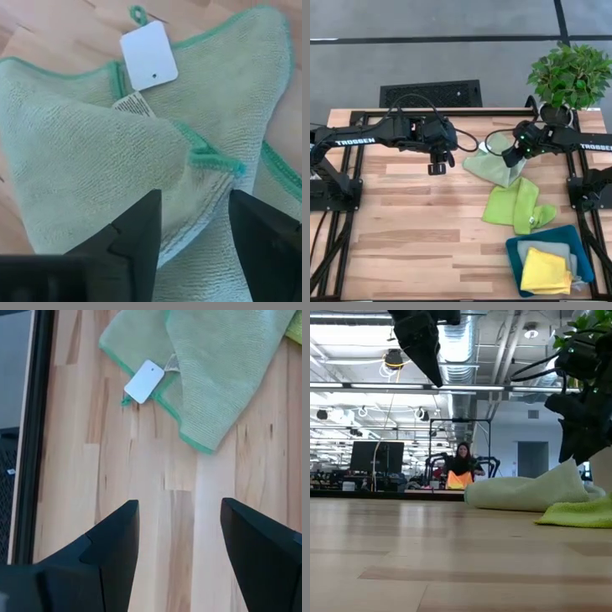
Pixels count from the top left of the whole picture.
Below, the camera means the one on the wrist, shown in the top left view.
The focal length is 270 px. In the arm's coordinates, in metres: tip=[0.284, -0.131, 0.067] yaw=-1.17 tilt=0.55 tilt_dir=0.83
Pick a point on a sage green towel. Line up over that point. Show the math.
Sage green towel: at (93, 143)
Where the gripper would land: (199, 197)
Offset right in the picture ≈ -0.068 m
Offset up in the picture ≈ 0.030 m
Picture right, in the arm's axes = (cos(yaw), sin(yaw)) = (cos(-1.17), sin(-1.17)) = (0.390, -0.921)
Picture up, in the arm's axes = (-sin(yaw), cos(yaw)) = (0.921, 0.390)
Move = offset right × picture right + offset up × picture up = -0.068 × (0.390, -0.921) + 0.030 × (0.921, 0.390) = (0.001, 0.074) m
Target = tip + move = (0.284, -0.131) + (0.001, 0.074) = (0.285, -0.057) m
Length of the move = √(0.001² + 0.074²) = 0.074 m
Already lined up (within 0.02 m)? 0.074 ≥ 0.02, so no
